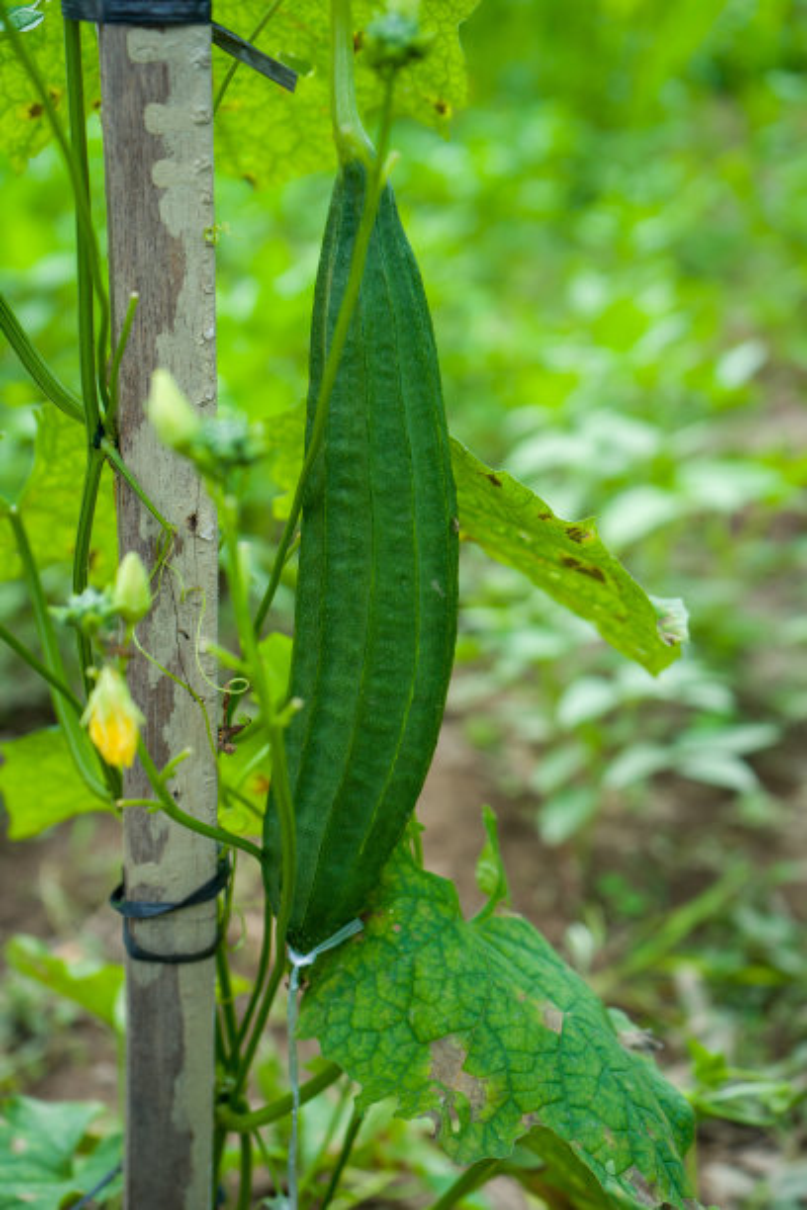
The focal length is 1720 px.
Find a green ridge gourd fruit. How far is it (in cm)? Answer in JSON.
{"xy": [366, 576], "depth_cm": 63.4}
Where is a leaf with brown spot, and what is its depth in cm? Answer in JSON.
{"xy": [491, 1040], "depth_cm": 65.2}
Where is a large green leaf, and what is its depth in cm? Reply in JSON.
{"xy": [564, 562], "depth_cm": 71.0}
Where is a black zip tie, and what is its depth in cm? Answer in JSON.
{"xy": [165, 910], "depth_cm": 68.7}
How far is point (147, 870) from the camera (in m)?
0.688
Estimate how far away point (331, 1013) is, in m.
0.647
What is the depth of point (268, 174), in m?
0.789
